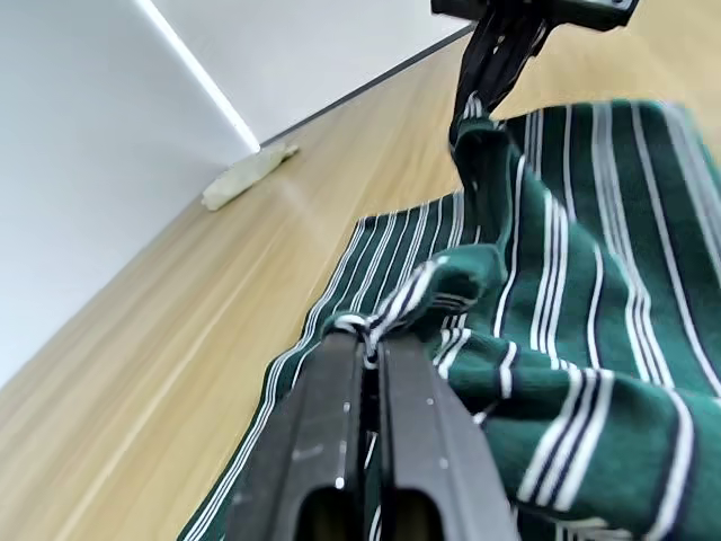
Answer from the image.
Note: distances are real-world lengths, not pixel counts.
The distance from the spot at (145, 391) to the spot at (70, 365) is 24.6 centimetres.
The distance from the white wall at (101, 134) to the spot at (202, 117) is 23.3 centimetres.
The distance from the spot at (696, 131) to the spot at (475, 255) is 13.3 centimetres.
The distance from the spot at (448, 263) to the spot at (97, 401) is 41.6 centimetres.
